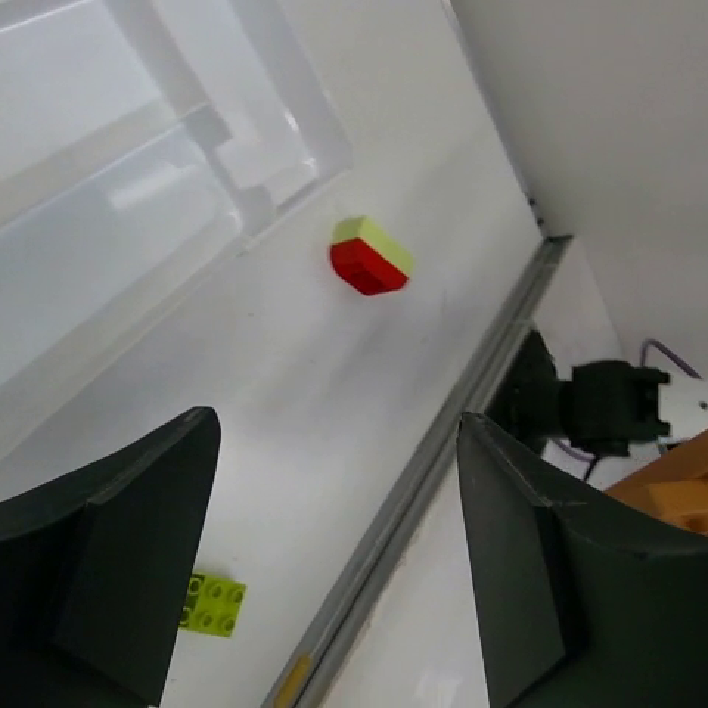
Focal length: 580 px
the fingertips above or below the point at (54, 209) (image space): Below.
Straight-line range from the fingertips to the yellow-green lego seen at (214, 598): 9.4 in.
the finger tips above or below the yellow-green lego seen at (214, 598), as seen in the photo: Above.
